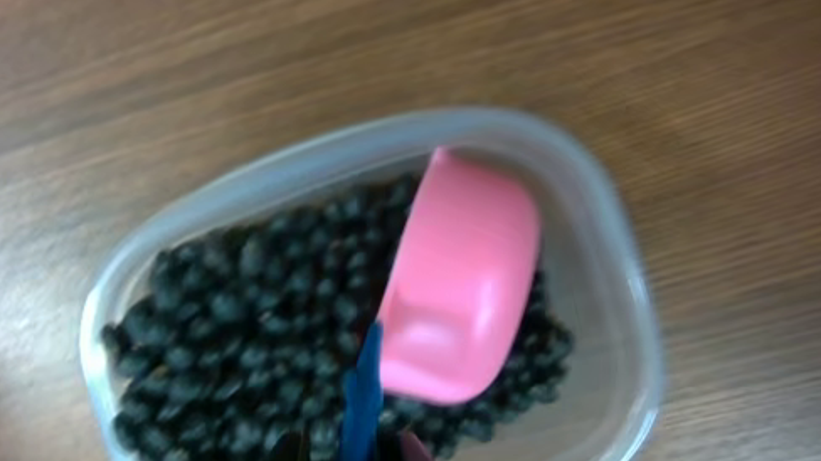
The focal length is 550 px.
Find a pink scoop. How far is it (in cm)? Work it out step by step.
Pixel: (460, 285)
Opposite edges: (424, 399), (494, 172)
Size in the image = √((494 - 424)² + (399 - 172)²) = 238 px
Physical size ≈ 6.9 cm
Distance from the camera = focal length × physical size / size in the image = 550 × 6.9 / 238 = 15.9 cm
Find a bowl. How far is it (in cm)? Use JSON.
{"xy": [561, 451], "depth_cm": 22.5}
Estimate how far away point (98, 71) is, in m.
0.23
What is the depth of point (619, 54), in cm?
21.4
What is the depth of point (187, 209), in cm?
15.5
